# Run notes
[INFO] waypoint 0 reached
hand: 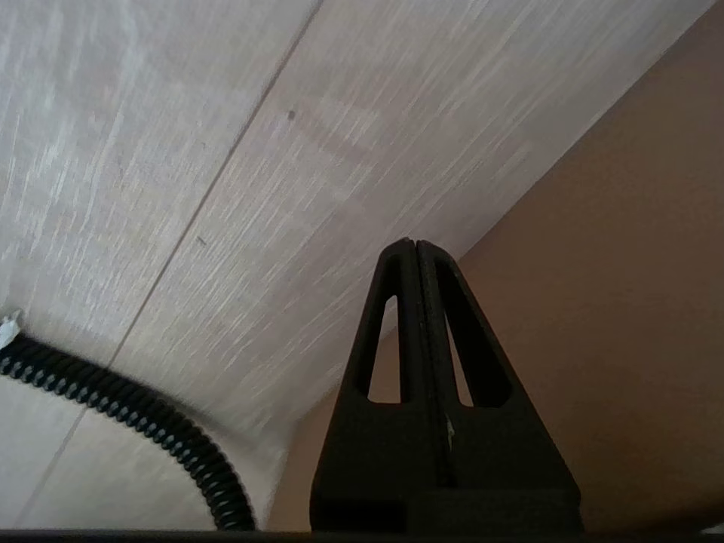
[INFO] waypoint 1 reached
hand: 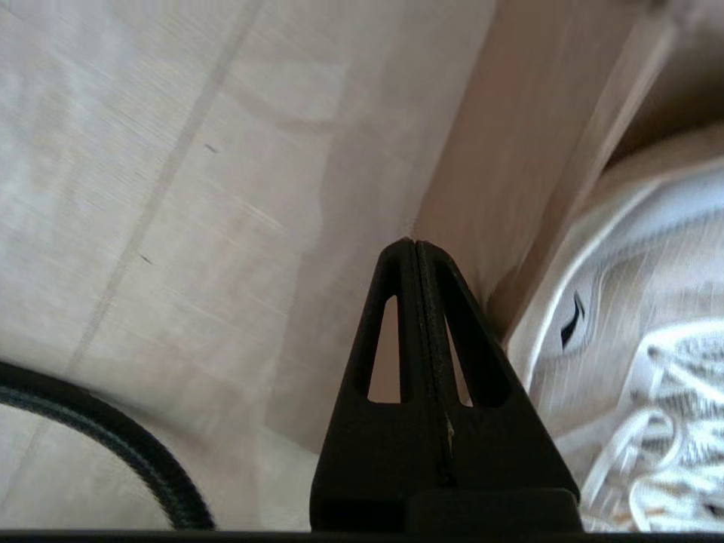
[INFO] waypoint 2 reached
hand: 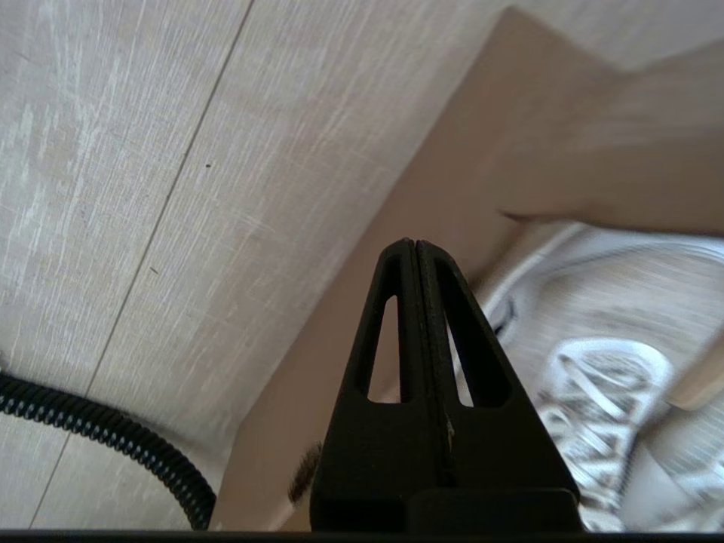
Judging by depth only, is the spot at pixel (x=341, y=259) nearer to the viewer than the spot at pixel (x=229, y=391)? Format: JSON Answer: {"result": true}
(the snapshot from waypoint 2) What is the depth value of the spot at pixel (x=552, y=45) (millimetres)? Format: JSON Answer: {"result_mm": 224}
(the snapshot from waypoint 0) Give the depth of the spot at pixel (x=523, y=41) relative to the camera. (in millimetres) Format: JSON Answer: {"result_mm": 165}
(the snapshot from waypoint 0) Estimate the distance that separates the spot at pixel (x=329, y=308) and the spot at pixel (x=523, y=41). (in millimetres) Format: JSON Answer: {"result_mm": 148}
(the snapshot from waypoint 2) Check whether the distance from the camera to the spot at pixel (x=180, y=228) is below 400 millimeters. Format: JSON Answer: {"result": true}
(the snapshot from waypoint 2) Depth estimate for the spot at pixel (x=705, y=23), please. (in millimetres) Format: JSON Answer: {"result_mm": 216}
